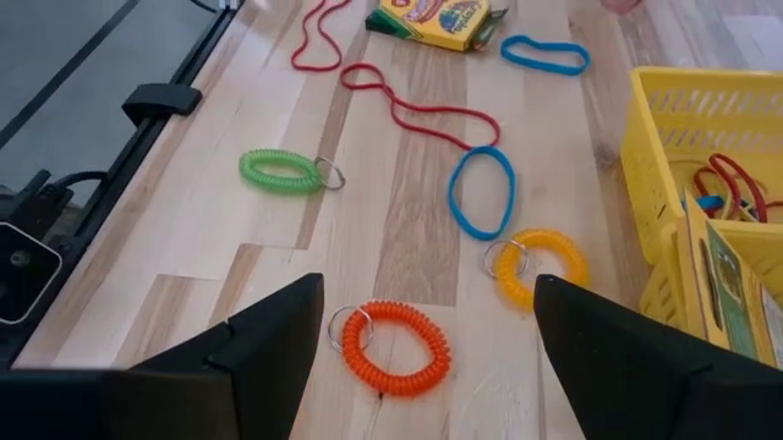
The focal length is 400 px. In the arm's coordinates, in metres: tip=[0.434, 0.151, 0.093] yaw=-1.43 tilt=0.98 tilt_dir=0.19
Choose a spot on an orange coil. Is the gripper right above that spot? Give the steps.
Orange coil: pixel (409, 385)
Where the gripper would land: (427, 381)
Error right in the image ≈ -0.008 m
Error up in the image ≈ -0.002 m
Image right, in the arm's axes = (cos(yaw), sin(yaw)) = (cos(-1.43), sin(-1.43)) = (0.140, -0.990)
Image up, in the arm's axes = (-sin(yaw), cos(yaw)) = (0.990, 0.140)
Move = error right × image right + error up × image up = -0.008 × (0.140, -0.990) + (-0.002) × (0.990, 0.140) = (-0.003, 0.008) m
Goal = tip + move = (0.434, 0.151) + (-0.003, 0.008) = (0.431, 0.159) m
Distance to move = √((-0.003)² + 0.008²) = 0.009 m
Lined up (within 0.02 m)? 0.009 < 0.02, so yes
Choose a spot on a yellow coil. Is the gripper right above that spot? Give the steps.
Yellow coil: pixel (547, 238)
Where the gripper would land: (427, 381)
Error right in the image ≈ 0.073 m
Error up in the image ≈ 0.078 m
Image right, in the arm's axes = (cos(yaw), sin(yaw)) = (cos(-1.43), sin(-1.43)) = (0.140, -0.990)
Image up, in the arm's axes = (-sin(yaw), cos(yaw)) = (0.990, 0.140)
Move = error right × image right + error up × image up = 0.073 × (0.140, -0.990) + 0.078 × (0.990, 0.140) = (0.087, -0.061) m
Goal = tip + move = (0.434, 0.151) + (0.087, -0.061) = (0.521, 0.090) m
Distance to move = √(0.087² + (-0.061)²) = 0.106 m
Lined up (within 0.02 m)? 0.106 ≥ 0.02, so no
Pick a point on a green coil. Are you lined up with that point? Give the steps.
Green coil: pixel (278, 158)
Where the gripper would land: (427, 381)
Error right in the image ≈ -0.096 m
Error up in the image ≈ 0.146 m
Image right, in the arm's axes = (cos(yaw), sin(yaw)) = (cos(-1.43), sin(-1.43)) = (0.140, -0.990)
Image up, in the arm's axes = (-sin(yaw), cos(yaw)) = (0.990, 0.140)
Move = error right × image right + error up × image up = -0.096 × (0.140, -0.990) + 0.146 × (0.990, 0.140) = (0.131, 0.115) m
Goal = tip + move = (0.434, 0.151) + (0.131, 0.115) = (0.565, 0.266) m
Distance to move = √(0.131² + 0.115²) = 0.174 m
Lined up (within 0.02 m)? 0.174 ≥ 0.02, so no
